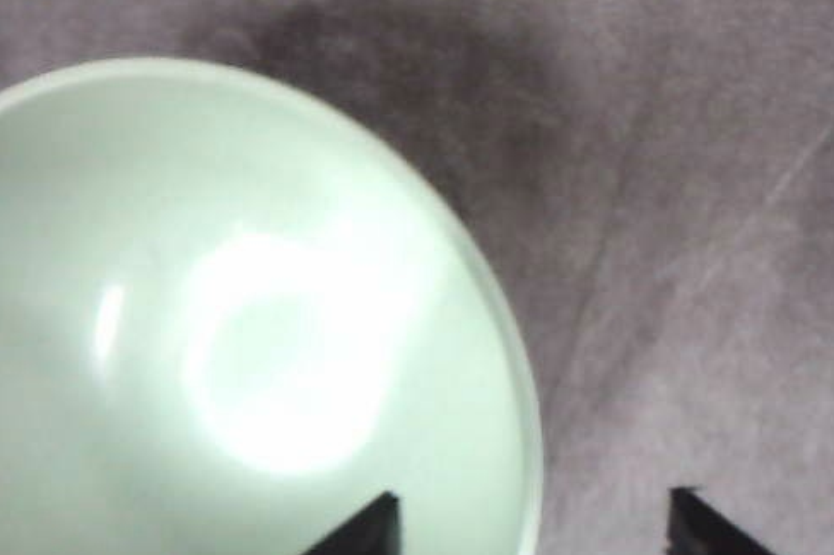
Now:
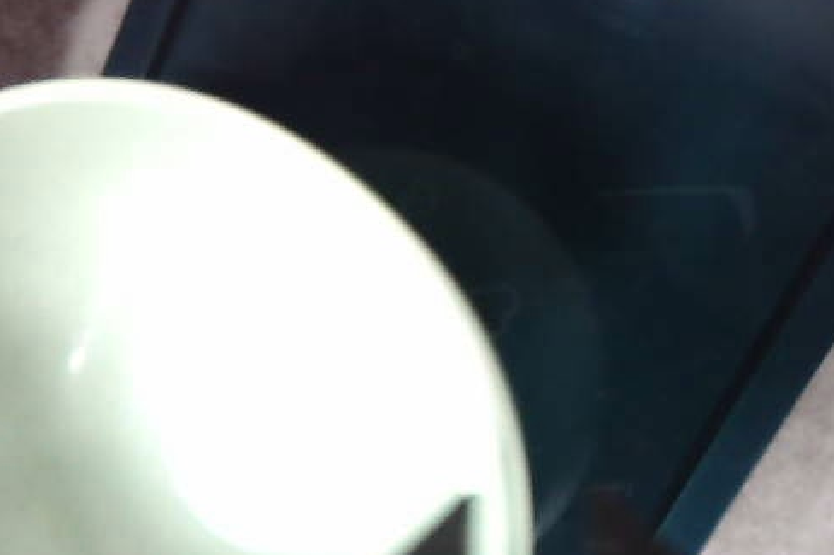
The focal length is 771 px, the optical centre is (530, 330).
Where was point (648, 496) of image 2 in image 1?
out of view
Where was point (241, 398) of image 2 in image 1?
out of view
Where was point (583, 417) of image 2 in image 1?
out of view
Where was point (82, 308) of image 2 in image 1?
out of view
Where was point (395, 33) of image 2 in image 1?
out of view
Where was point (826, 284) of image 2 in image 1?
out of view
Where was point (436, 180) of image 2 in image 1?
out of view
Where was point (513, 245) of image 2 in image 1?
out of view
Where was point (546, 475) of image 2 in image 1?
out of view
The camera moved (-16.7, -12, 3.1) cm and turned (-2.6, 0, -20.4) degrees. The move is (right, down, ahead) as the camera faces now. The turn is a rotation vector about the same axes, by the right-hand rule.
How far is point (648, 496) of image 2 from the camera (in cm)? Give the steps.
In image 1: out of view, so can't triangulate
Estimated depth ≈ 16.0 cm
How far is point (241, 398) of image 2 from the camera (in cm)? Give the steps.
In image 1: out of view, so can't triangulate
Estimated depth ≈ 16.3 cm
